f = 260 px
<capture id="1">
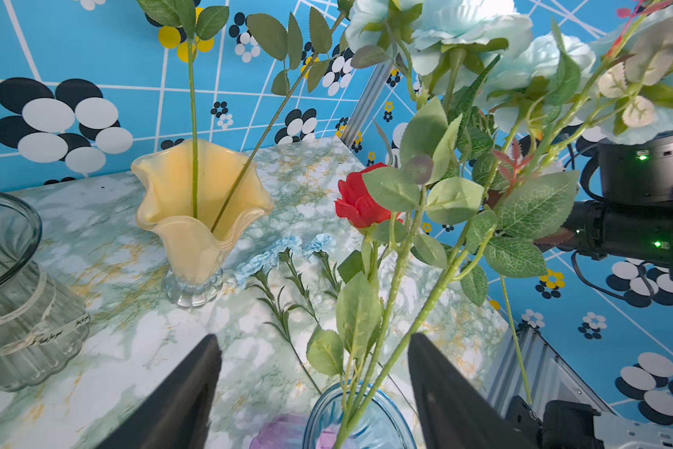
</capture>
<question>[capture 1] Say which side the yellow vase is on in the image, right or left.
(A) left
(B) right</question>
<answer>A</answer>
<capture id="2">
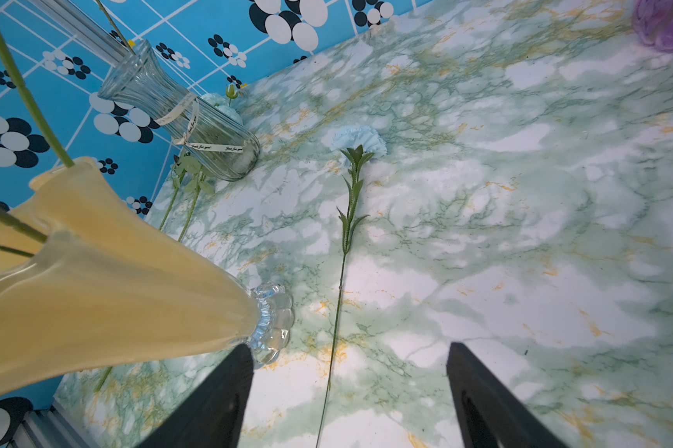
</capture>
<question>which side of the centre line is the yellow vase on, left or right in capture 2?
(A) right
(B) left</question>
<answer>B</answer>
